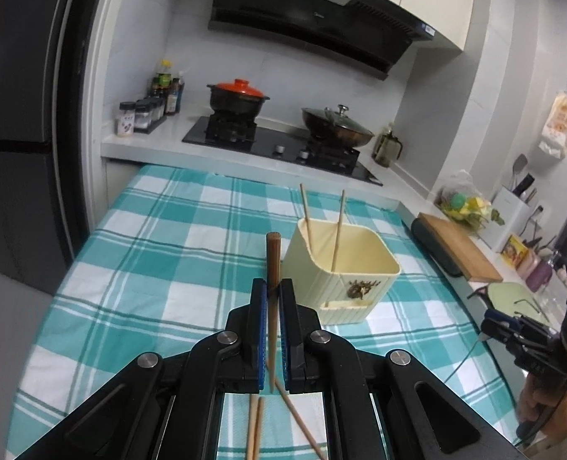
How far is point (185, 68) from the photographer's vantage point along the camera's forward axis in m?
0.963

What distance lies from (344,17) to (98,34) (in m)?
0.912

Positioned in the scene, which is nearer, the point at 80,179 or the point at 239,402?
the point at 239,402

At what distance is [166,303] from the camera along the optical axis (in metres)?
0.343

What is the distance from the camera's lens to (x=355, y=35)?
84.4 centimetres

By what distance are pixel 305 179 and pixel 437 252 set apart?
1.496 feet

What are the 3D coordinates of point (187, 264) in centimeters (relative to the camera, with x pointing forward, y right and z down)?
(42.1, -16.4, 6.0)

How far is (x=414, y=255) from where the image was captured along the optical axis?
0.690 meters

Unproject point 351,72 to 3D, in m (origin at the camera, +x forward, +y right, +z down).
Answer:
(1.087, 0.349, -0.782)

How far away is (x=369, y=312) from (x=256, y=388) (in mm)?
383

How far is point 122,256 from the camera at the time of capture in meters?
0.380

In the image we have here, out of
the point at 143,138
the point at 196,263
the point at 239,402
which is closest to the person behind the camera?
the point at 239,402

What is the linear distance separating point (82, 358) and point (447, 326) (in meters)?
0.668

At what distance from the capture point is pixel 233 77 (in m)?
1.036

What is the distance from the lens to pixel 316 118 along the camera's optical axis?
2.925ft

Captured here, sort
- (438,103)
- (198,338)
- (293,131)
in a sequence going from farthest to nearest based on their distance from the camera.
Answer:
(293,131) > (438,103) > (198,338)

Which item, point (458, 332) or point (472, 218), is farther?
point (472, 218)

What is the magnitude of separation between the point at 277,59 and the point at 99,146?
86.9cm

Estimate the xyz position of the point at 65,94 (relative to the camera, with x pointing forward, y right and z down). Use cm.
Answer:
(42.9, -58.0, -35.9)

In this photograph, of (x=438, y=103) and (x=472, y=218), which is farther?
(x=438, y=103)

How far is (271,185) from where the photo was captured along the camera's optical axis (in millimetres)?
759

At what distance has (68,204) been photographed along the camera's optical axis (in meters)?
0.615

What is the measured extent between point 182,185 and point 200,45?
79.4cm
